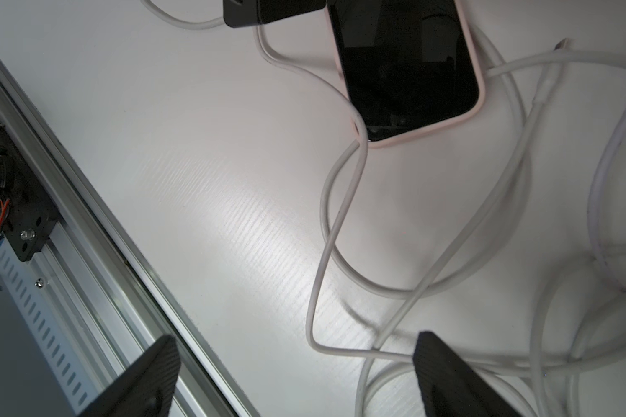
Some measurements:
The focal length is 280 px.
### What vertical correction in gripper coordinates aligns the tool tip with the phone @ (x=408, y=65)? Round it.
7 cm up

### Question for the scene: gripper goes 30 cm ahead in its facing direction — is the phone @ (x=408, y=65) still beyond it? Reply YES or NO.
NO

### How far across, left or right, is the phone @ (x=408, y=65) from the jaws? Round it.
7 cm to the right

